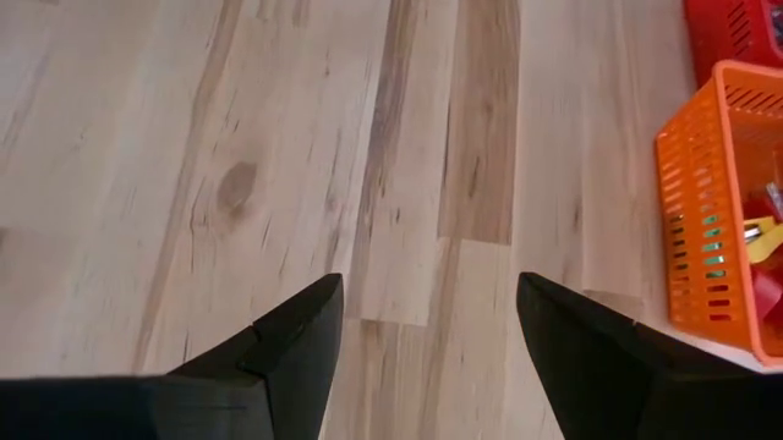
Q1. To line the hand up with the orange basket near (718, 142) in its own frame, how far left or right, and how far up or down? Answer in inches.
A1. right by 6.0; up by 0.9

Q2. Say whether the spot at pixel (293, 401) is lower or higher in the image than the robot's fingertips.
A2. lower

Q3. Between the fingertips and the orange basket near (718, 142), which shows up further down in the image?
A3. the fingertips

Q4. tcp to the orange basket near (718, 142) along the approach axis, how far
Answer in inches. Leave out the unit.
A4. 4.2

